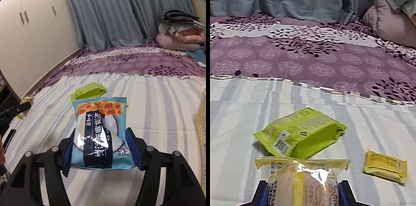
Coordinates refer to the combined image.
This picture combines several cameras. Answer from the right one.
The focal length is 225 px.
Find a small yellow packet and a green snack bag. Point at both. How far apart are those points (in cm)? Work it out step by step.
Small yellow packet: pixel (385, 166), depth ≈ 33.5 cm
Green snack bag: pixel (301, 137), depth ≈ 33.2 cm
Offset in the image plane ≈ 14.1 cm
Depth offset = 33.5 − 33.2 = 0.3 cm
Distance = √(offset in the image plane² + depth offset²) = √(14.1² + 0.3²) = 14.1 cm
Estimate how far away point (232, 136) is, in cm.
37.2
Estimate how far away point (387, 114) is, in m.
0.506
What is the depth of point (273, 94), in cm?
58.8
